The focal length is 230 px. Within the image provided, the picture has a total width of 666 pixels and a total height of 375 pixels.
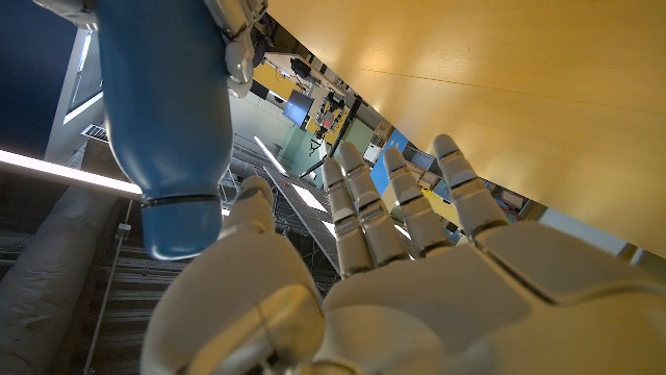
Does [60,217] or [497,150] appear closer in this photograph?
[497,150]

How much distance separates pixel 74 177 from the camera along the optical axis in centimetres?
218.1

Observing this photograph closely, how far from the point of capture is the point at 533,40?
0.339 m

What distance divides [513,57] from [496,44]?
0.120 ft

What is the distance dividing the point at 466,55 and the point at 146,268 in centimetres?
437.1

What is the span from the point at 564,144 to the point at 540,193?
20.49 inches

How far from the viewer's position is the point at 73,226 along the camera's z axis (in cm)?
210.5

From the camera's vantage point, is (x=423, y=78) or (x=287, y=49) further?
(x=287, y=49)

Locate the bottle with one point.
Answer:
(167, 115)

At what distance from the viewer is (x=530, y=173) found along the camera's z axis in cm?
81.1

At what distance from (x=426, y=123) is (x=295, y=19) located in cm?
62.1

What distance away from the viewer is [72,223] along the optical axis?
6.962 feet

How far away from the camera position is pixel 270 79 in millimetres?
5322

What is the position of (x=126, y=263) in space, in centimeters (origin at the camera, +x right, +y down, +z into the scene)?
(-294.3, 82.4, 326.5)

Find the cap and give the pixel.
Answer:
(179, 226)

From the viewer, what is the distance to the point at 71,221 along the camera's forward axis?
213.3 cm

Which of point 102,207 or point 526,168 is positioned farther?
point 102,207

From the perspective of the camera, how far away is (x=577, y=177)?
637 mm

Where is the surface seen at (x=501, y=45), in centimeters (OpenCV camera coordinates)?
(27.4, -23.3, 38.0)
